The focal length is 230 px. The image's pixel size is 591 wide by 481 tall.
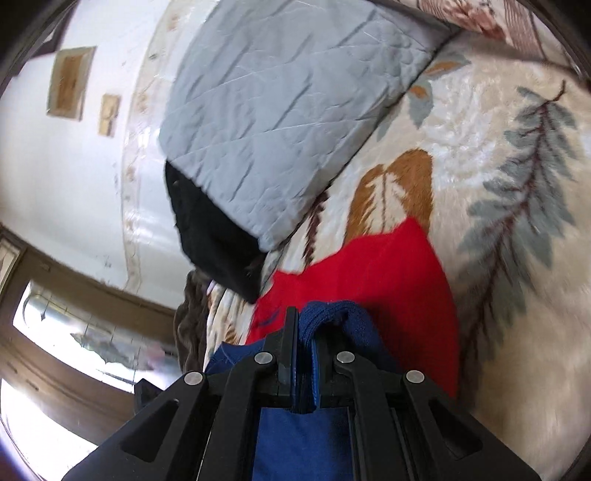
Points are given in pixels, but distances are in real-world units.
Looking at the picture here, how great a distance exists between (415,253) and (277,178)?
0.711ft

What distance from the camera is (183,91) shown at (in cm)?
28.0

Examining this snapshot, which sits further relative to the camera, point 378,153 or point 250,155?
point 250,155

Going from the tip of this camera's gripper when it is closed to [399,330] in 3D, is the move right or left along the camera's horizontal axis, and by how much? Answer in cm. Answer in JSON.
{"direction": "right", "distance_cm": 5.5}

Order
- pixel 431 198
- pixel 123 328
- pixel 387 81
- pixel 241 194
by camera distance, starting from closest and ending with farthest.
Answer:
pixel 431 198 → pixel 387 81 → pixel 241 194 → pixel 123 328

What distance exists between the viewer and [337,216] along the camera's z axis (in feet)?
0.858

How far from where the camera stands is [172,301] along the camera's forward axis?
1.237 meters

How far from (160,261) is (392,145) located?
1.228 metres

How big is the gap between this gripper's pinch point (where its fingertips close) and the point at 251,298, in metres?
0.311

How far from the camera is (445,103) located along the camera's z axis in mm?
139

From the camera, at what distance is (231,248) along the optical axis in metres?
0.412

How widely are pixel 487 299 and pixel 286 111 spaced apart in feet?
0.910

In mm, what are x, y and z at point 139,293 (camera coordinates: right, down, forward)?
(-993, 250, 1142)

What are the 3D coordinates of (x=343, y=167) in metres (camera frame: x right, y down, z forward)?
(0.058, -0.114, 0.285)

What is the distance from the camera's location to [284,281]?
0.903 feet

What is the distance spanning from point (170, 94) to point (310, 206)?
13.51 inches

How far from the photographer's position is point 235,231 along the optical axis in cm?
41.9

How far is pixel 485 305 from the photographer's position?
0.090 metres

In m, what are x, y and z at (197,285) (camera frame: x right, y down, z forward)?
(-0.378, 0.119, 0.777)

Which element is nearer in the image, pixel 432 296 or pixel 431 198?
pixel 432 296

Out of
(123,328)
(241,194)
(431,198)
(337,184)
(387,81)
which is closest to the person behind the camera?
(431,198)

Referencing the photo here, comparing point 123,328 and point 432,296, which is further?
point 123,328

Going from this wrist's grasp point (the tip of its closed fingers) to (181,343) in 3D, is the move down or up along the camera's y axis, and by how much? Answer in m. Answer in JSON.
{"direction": "down", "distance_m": 0.331}

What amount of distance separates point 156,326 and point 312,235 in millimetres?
1271

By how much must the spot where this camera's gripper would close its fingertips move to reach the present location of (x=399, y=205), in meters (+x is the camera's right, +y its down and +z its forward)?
(0.081, -0.076, 0.043)

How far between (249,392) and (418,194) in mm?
166

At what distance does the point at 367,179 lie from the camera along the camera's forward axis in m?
0.222
